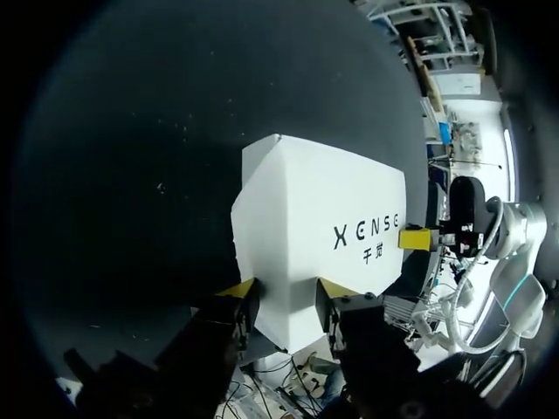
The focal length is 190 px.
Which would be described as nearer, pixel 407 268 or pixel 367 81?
pixel 367 81

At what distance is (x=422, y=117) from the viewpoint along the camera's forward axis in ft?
1.586

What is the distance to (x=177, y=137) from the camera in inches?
3.46

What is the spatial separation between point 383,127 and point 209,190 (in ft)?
0.903

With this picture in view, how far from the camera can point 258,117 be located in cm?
11.8

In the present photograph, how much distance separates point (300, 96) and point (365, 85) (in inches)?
6.07

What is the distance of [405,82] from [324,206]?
1.953ft

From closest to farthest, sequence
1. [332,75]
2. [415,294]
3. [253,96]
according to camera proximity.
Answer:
1. [253,96]
2. [332,75]
3. [415,294]

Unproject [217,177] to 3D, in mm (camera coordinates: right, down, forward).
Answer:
(-44, -24, 108)

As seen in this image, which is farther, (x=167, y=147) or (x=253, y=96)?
(x=253, y=96)

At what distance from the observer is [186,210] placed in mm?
98

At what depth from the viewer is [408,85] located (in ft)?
1.258

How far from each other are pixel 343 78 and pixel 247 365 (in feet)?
4.209

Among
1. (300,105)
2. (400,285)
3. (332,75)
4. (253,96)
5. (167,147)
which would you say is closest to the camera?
(167,147)

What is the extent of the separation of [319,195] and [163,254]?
0.100 metres

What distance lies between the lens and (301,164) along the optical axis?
97 millimetres

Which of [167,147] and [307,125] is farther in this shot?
[307,125]

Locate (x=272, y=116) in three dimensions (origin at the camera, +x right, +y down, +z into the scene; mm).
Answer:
(-11, -76, 125)

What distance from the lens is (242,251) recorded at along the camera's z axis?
11.7cm

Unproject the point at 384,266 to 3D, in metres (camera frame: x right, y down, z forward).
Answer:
(0.109, 0.057, 0.180)

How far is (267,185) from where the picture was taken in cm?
9.7

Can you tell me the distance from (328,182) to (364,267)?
8.6 centimetres

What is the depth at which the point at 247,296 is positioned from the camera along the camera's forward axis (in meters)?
0.089
